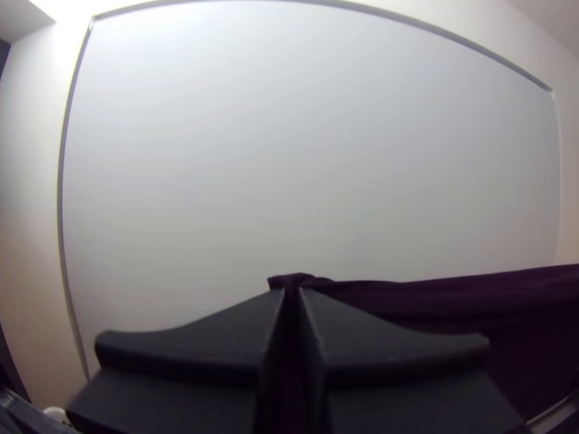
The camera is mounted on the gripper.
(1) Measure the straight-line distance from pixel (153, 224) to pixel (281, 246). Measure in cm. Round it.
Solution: around 31 cm
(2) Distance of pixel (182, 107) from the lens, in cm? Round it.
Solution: around 59 cm
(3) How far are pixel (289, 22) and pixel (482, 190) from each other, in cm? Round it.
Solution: around 70 cm
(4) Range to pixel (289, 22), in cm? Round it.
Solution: around 60 cm
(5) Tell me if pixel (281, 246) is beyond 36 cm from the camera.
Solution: yes
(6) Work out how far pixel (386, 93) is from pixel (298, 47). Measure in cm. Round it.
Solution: around 25 cm
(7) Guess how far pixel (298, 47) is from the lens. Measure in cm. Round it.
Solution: around 61 cm
